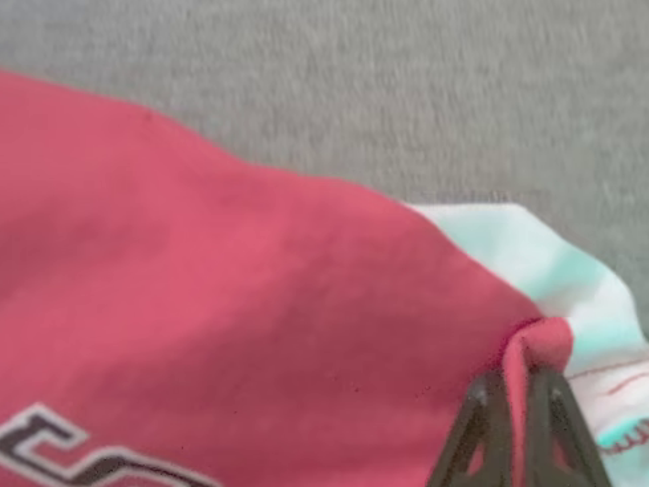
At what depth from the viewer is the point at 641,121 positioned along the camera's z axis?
0.141 m

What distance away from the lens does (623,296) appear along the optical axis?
0.350ft

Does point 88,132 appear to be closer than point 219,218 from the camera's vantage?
No

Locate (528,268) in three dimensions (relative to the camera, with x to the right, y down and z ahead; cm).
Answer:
(3.5, 0.4, 11.1)

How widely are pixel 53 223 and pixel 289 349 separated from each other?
0.164ft

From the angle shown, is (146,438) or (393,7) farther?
(393,7)

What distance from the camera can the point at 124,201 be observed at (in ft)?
0.431

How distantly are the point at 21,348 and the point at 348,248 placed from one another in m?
0.053

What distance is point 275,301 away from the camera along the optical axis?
109mm

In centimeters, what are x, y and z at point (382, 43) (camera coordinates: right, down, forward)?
(1.5, -4.8, 16.7)

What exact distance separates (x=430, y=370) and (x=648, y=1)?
0.407 ft

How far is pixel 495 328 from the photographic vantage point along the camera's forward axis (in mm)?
105

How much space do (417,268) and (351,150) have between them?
4.4 cm

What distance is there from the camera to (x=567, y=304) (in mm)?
107

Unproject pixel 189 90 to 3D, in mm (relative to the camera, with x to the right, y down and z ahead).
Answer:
(-28, -33, 163)

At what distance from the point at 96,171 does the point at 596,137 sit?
100 millimetres

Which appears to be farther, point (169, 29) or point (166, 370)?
point (169, 29)

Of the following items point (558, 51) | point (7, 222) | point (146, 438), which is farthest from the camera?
point (558, 51)

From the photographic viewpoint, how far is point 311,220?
0.116m

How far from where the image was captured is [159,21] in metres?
0.181

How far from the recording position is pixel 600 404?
0.319ft

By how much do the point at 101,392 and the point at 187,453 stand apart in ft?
0.051

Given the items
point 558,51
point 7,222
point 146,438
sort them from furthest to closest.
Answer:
point 558,51 → point 7,222 → point 146,438
